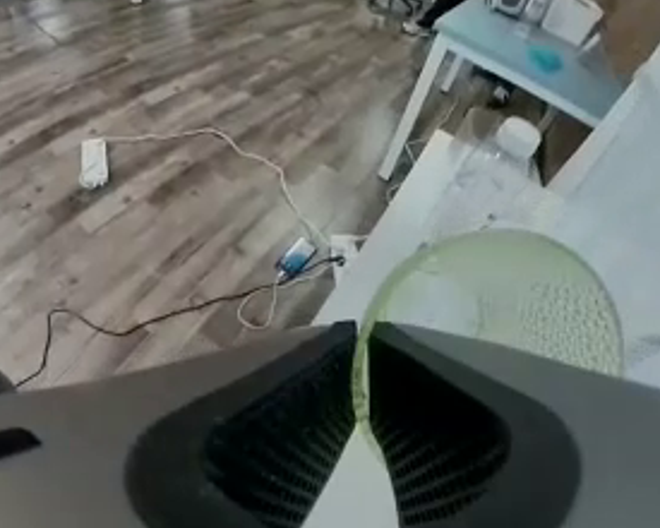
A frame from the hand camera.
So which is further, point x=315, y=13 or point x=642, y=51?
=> point x=315, y=13
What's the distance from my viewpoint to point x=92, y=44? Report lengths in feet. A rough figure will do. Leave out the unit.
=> 5
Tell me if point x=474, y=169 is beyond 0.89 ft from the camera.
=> yes
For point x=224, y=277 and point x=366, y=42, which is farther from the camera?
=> point x=366, y=42
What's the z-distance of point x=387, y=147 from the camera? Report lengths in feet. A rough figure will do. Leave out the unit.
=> 6
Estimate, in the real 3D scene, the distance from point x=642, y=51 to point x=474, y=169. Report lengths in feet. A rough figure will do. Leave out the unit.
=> 5
